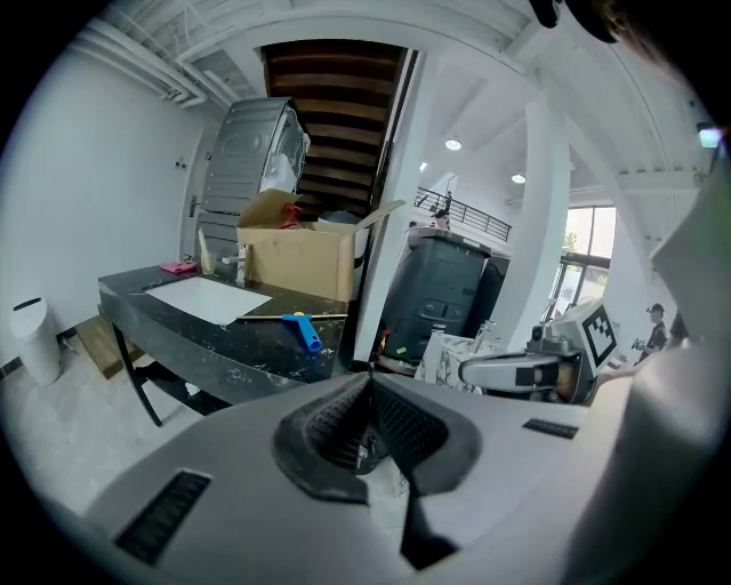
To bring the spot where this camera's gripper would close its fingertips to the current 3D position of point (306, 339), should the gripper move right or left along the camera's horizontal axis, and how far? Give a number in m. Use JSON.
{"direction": "left", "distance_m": 0.142}

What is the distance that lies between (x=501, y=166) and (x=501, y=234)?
2.554 metres

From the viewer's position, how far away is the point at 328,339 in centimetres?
44.0

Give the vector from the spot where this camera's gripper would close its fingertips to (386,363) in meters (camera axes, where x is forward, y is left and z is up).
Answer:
(1.055, -0.146, -0.471)

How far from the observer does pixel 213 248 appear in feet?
3.049

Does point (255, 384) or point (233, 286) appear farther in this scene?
point (233, 286)

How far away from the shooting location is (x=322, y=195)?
2.429 meters

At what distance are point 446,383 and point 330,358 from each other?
0.483 m

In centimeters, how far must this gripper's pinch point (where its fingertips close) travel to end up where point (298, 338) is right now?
35.0

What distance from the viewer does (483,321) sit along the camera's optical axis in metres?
1.178

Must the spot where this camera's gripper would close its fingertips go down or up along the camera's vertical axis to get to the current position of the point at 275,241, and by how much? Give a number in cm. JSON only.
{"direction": "up", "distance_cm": 25.9}

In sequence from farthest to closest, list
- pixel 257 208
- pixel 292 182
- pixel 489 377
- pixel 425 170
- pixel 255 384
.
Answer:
pixel 425 170, pixel 292 182, pixel 257 208, pixel 255 384, pixel 489 377

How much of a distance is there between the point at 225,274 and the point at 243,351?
602 mm

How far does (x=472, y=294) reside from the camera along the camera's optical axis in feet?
3.602

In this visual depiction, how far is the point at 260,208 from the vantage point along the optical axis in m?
0.734

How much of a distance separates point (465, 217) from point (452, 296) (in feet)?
19.680

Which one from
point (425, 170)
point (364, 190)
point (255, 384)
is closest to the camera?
point (255, 384)

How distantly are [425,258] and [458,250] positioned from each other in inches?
8.62

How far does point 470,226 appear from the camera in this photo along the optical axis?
5548 millimetres

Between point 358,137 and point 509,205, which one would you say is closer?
point 358,137

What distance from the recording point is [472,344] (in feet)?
2.501

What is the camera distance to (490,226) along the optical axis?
5.459 m

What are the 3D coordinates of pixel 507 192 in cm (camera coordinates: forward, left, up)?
(466.9, -515.4, 354.2)

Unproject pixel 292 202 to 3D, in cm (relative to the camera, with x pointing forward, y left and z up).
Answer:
(101.9, 47.5, 57.9)

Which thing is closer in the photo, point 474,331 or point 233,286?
point 233,286

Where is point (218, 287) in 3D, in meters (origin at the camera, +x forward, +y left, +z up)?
(0.577, 0.593, 0.012)

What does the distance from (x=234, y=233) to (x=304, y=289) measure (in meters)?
0.681
